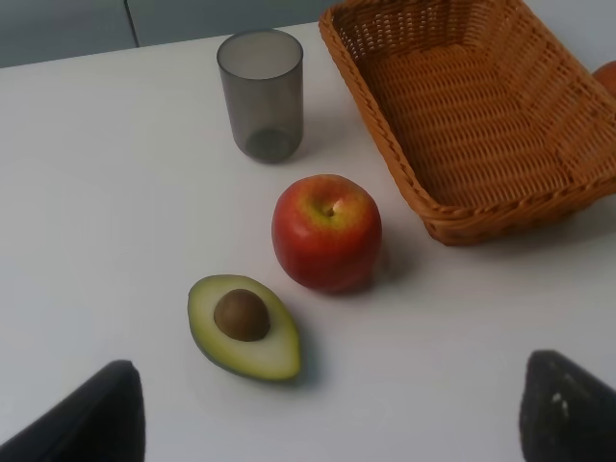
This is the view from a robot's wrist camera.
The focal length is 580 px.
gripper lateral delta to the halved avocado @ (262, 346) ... Left by 3.4 cm
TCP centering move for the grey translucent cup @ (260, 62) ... Left by 4.4 cm / up by 1.8 cm
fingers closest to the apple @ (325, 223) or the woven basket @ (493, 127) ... The apple
